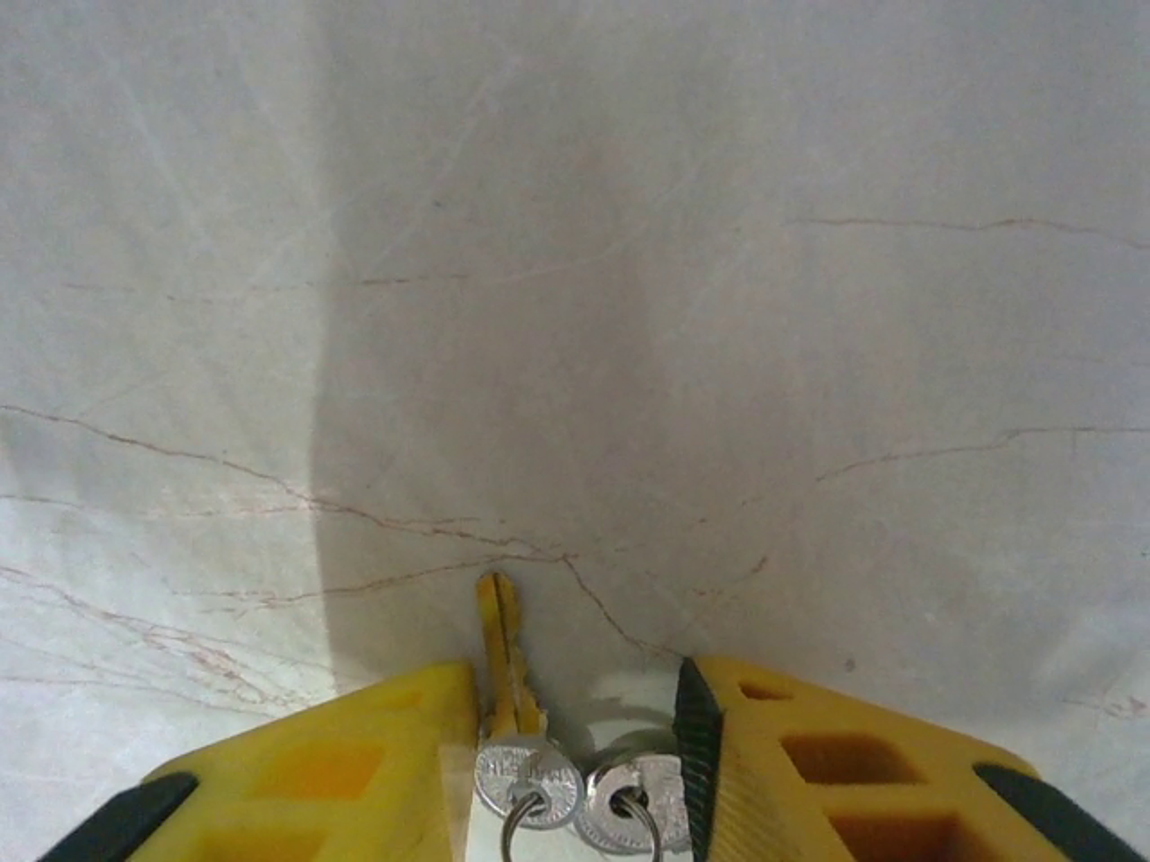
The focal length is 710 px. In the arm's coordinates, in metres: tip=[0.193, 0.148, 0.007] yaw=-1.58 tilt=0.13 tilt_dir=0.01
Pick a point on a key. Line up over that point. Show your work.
Key: at (521, 762)
Going straight down, the gripper lands at: (577, 698)
Offset right in the picture ≈ -0.008 m
Offset up in the picture ≈ -0.009 m
Picture right, in the arm's axes = (cos(yaw), sin(yaw)) = (cos(-1.58), sin(-1.58)) = (-0.009, -1.000)
Picture up, in the arm's axes = (-sin(yaw), cos(yaw)) = (1.000, -0.009)
Move = offset right · picture right + offset up · picture up = -0.008 · (-0.009, -1.000) + (-0.009) · (1.000, -0.009) = (-0.009, 0.008) m
Goal = tip + move = (0.193, 0.148) + (-0.009, 0.008) = (0.184, 0.156) m
Distance to move = √((-0.009)² + 0.008²) = 0.012 m
Lined up before the move (within 0.02 m)? 0.012 < 0.02, so yes
